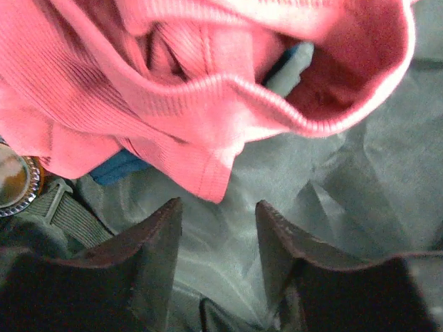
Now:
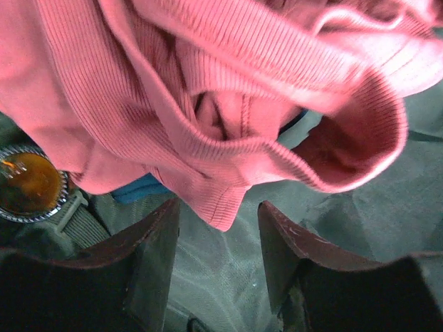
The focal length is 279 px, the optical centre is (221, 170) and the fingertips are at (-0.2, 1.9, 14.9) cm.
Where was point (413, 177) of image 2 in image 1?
[435, 116]
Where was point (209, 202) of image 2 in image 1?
[192, 171]
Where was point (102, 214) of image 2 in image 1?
[89, 200]
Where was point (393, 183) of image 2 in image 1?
[411, 126]
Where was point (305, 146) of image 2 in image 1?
[297, 92]
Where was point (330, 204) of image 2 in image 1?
[338, 160]
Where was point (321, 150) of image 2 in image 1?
[315, 92]
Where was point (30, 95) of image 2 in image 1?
out of view
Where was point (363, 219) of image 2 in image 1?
[378, 172]
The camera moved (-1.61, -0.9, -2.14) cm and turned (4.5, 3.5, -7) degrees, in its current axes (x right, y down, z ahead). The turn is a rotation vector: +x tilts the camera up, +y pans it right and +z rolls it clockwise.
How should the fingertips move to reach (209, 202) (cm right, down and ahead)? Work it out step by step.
Same point in image 1: (192, 171)
Lens distortion: small
Without the rotation = (192, 171) rotated by (-4.5, -3.5, 7) degrees = (173, 188)
Shift in x = 173 - 209 = -36 px
Pixels from centre = 173 - 221 = -48 px
Depth = (focal length * move right - pixels from centre * move ahead) / shift = (279 * (-1.61) - (-48) * (-2.14)) / (-36) = (-449.19 - 102.72) / (-36) = -551.91 / (-36) = 15.3 cm
Right of the camera = (x - centre x) * depth / focal length = (209 - 221) * 15.3 / 279 = -0.7 cm
Down from the camera = (y - centre y) * depth / focal length = (202 - 170) * 15.3 / 279 = 1.8 cm
Offset = (right, down, depth) - fingertips = (-0.7, 1.8, 15.3) - (-0.2, 1.9, 14.9) = (-0.5, -0.1, 0.4) cm
Would closing now pinch that exact spot? yes
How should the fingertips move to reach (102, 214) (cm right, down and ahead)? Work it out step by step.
Same point in image 1: (89, 200)
Lens distortion: small
Without the rotation = (89, 200) rotated by (-4.5, -3.5, 7) degrees = (62, 206)
Shift in x = 62 - 102 = -40 px
Pixels from centre = 62 - 221 = -159 px
Depth = (focal length * move right - pixels from centre * move ahead) / shift = (279 * (-1.61) - (-159) * (-2.14)) / (-40) = (-449.19 - 340.26) / (-40) = -789.45 / (-40) = 19.7 cm
Right of the camera = (x - centre x) * depth / focal length = (102 - 221) * 19.7 / 279 = -8.4 cm
Down from the camera = (y - centre y) * depth / focal length = (214 - 170) * 19.7 / 279 = 3.1 cm
Offset = (right, down, depth) - fingertips = (-8.4, 3.1, 19.7) - (-0.2, 1.9, 14.9) = (-8.2, 1.2, 4.8) cm
Would closing now pinch that exact spot? no
